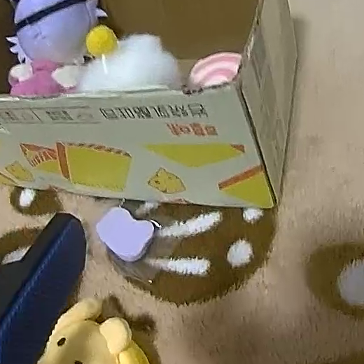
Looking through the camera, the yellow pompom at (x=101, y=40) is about 21.1 cm away.
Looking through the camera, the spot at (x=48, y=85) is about 30.7 cm away.
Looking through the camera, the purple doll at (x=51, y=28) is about 30.4 cm away.
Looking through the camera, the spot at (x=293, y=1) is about 37.5 cm away.
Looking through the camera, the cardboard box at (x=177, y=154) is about 23.5 cm away.
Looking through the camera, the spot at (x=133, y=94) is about 19.8 cm away.
